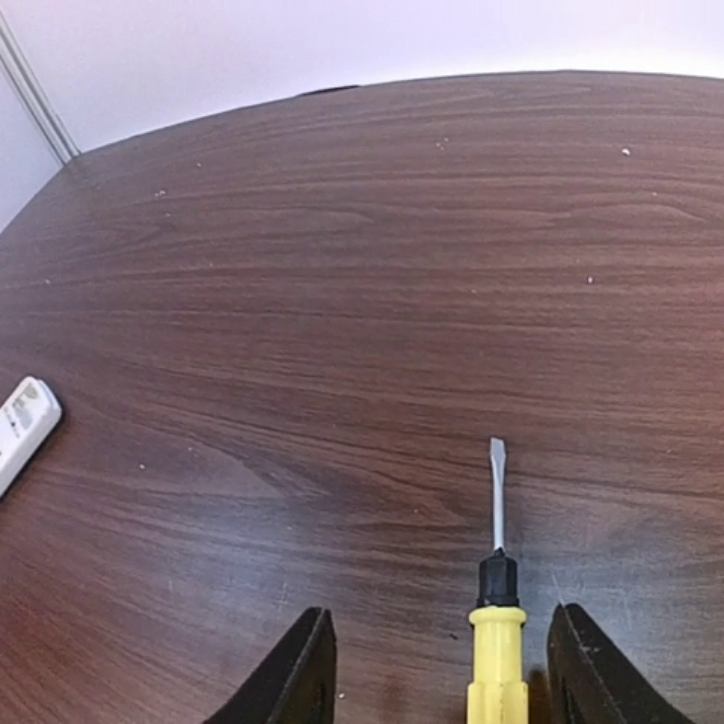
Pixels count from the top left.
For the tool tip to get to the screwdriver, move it 14 mm to the right, 33 mm down and 5 mm forward.
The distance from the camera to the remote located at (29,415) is 253 mm.
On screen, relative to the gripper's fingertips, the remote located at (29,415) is higher.
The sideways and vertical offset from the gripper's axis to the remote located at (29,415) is 259 mm to the left and 47 mm down.
